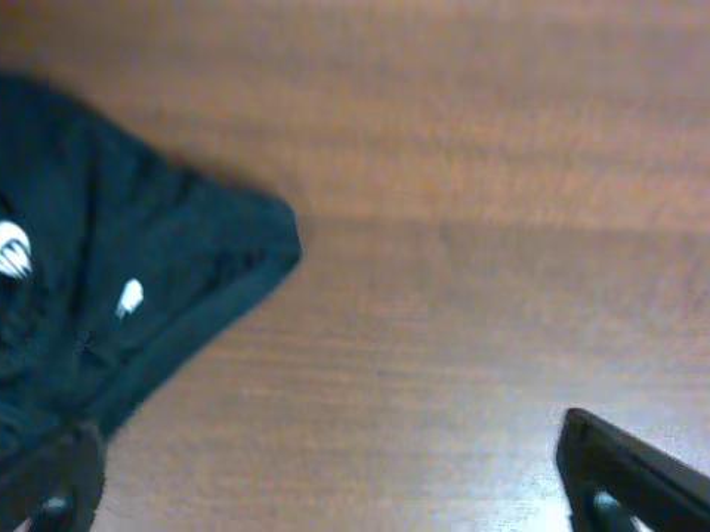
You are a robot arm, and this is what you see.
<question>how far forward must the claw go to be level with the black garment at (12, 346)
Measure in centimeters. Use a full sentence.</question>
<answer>Measured along the approach axis, the fingertips are short of the black garment by 11.9 cm.</answer>
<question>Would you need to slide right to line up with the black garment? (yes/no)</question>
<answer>no</answer>
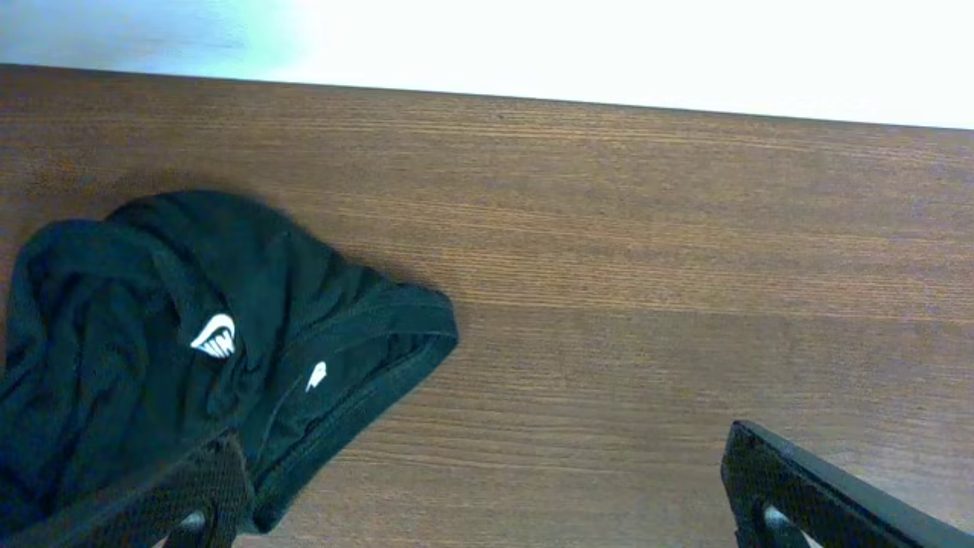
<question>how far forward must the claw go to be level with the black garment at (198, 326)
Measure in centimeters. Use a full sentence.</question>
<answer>Measured along the approach axis, the fingertips are short of the black garment by 17.1 cm.</answer>
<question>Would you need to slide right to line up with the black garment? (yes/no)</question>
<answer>no</answer>
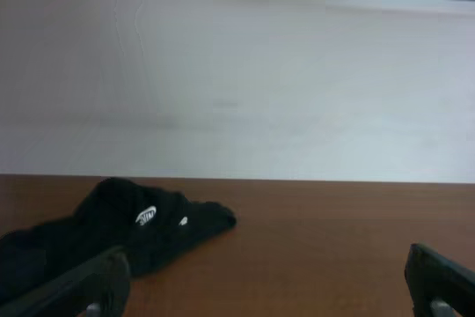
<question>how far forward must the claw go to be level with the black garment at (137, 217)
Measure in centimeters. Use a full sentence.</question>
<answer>Measured along the approach axis, the fingertips are short of the black garment at (137, 217) by 29.6 cm.</answer>
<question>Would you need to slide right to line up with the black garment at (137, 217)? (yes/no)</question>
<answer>no</answer>
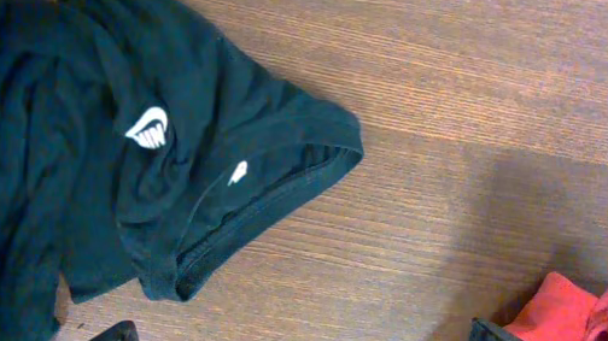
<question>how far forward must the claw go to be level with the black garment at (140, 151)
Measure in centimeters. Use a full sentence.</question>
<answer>Measured along the approach axis, the fingertips are short of the black garment by 17.8 cm.</answer>
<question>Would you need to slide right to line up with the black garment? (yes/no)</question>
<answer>no</answer>
